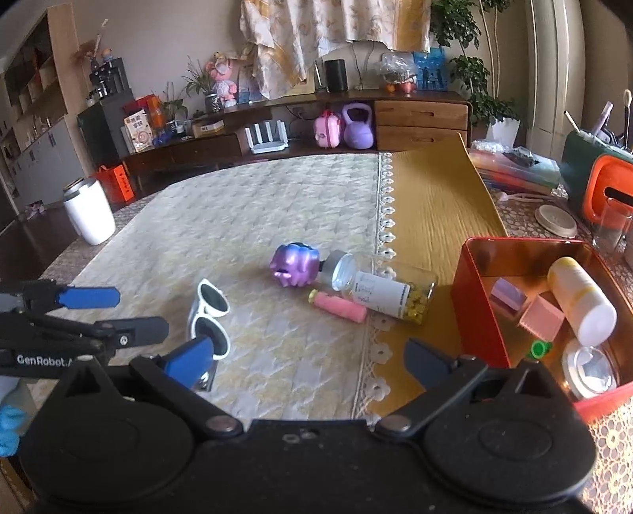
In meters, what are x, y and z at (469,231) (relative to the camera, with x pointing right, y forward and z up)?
(0.219, 0.362, 0.052)

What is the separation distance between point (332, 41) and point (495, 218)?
5.142ft

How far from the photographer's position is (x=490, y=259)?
0.27 m

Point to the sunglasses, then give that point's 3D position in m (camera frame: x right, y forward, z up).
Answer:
(210,316), at (-0.096, 0.269, -0.045)

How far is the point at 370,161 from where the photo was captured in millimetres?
580

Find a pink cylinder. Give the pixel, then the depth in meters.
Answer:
[340, 308], 0.280 meters

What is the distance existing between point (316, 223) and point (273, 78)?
1.62m

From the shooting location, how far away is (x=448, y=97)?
1.26 m

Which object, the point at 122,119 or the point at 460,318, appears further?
the point at 122,119

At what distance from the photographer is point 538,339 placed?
0.21 meters

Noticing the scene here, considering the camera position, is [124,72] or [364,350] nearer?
[364,350]

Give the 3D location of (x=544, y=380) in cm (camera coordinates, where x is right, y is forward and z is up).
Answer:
(7.0, 6.2, -3.3)

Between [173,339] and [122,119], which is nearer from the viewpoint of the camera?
[173,339]

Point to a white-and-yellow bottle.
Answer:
(581,296)

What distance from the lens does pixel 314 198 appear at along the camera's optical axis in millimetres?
483

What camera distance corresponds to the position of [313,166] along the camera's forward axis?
593 millimetres

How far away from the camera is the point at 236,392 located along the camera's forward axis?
9.34 inches

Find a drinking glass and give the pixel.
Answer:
(611, 225)

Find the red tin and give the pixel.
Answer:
(475, 300)

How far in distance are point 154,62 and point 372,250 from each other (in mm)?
2481

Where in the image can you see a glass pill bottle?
[384,291]

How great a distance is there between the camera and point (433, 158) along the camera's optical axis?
1.713 ft

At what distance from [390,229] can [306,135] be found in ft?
5.41
